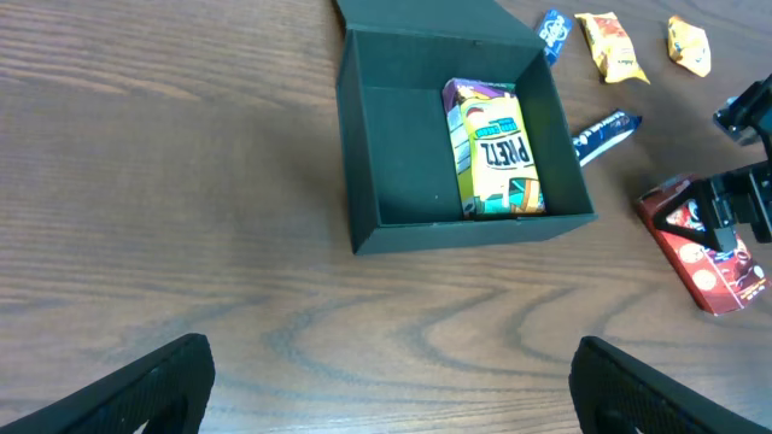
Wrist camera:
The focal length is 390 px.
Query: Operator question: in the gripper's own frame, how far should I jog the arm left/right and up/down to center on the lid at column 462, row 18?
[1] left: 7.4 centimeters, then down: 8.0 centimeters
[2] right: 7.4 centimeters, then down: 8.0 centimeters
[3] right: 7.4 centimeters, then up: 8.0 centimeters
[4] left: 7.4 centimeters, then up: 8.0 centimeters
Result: 3
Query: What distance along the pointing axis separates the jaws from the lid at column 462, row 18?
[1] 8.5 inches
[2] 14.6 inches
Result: 2
